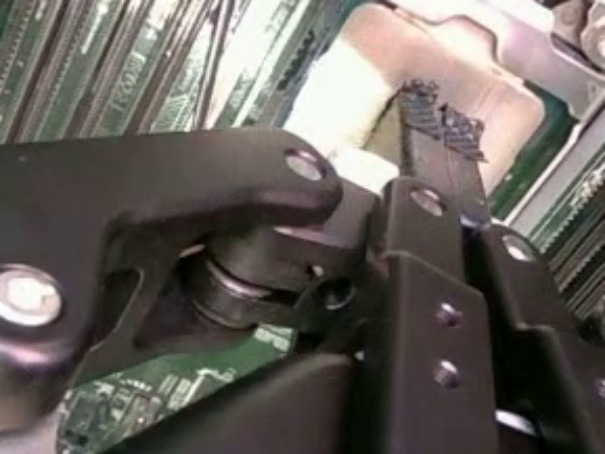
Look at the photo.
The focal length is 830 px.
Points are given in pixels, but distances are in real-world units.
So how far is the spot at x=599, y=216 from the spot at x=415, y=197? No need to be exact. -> 7 centimeters
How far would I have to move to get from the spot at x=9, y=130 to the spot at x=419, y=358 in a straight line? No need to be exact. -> 12 centimeters
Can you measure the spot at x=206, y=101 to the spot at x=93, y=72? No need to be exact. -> 2 centimeters
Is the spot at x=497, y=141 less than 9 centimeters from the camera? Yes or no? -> No
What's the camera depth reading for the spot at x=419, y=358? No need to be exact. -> 8 centimeters
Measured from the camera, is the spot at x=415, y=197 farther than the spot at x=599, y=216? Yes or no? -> No
